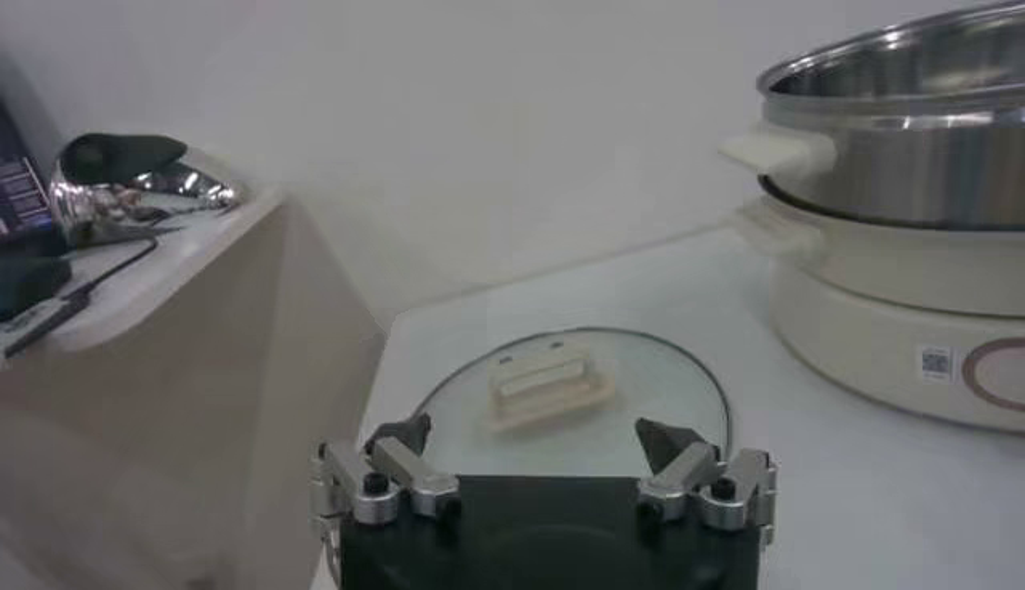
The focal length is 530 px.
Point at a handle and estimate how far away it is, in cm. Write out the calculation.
Location: (777, 149)
Opposite edges: (726, 141), (833, 162)
Apparent size = sqrt((833 - 726)**2 + (162 - 141)**2) = 109 px
Real size ~ 7.5 cm
Depth = focal length * real size / apparent size = 530 * 7.5 / 109 = 36.5 cm
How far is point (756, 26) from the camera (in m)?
0.602
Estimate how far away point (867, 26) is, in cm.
60.7
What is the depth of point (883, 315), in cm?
34.2
